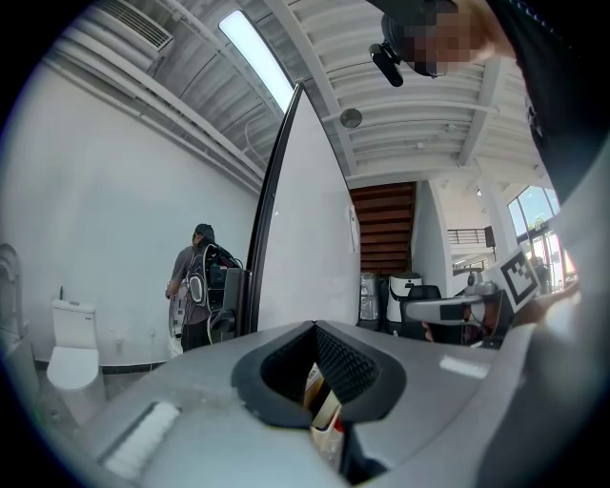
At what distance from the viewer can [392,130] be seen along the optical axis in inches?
48.99

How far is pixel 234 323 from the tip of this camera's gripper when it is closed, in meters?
0.094

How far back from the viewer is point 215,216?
1794 mm

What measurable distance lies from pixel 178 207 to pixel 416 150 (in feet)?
9.882

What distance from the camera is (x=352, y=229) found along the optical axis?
88.3cm

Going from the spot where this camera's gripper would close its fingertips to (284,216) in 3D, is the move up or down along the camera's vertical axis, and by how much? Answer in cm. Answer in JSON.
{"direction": "up", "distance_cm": 10.0}

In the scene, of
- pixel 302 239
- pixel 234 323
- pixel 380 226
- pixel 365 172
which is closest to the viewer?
pixel 234 323

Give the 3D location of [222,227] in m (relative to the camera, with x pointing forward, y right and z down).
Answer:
(1.891, -1.221, -0.261)

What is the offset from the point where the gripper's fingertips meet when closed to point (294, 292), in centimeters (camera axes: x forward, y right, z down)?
(13.9, -3.2, 3.0)

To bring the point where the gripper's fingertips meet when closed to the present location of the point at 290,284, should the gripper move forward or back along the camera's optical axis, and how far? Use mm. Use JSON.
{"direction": "forward", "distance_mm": 130}

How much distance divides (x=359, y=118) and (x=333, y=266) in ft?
4.351

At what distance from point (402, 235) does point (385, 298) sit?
50.83 inches

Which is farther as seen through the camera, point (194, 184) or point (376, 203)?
point (376, 203)

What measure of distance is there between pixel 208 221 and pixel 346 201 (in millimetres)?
1800

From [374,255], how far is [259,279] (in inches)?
129.81

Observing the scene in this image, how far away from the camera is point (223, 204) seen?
190.6 centimetres

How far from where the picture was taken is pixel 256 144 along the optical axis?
1699 mm

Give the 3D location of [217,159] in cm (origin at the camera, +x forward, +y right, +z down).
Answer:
(161.6, -122.7, -117.8)

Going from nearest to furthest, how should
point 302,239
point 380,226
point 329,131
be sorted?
point 302,239, point 329,131, point 380,226

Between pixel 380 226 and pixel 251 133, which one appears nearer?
pixel 251 133

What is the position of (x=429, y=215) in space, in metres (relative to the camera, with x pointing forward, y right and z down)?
(1.729, 1.800, -0.436)

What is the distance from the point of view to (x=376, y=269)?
10.452ft

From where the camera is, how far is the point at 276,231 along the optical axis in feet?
0.697

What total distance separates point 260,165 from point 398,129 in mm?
1965

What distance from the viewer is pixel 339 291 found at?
56.1cm

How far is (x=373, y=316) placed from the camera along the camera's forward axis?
2361 millimetres

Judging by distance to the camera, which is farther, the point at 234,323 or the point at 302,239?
the point at 302,239
